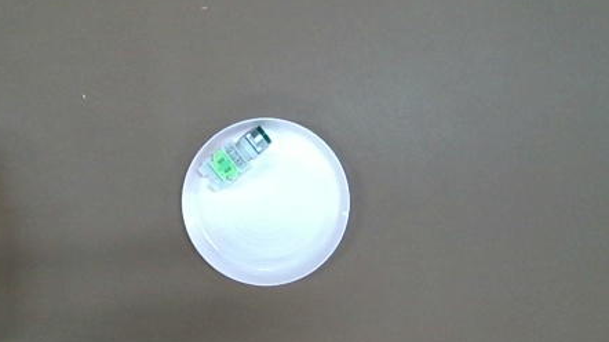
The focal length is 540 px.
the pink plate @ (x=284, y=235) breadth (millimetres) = 186
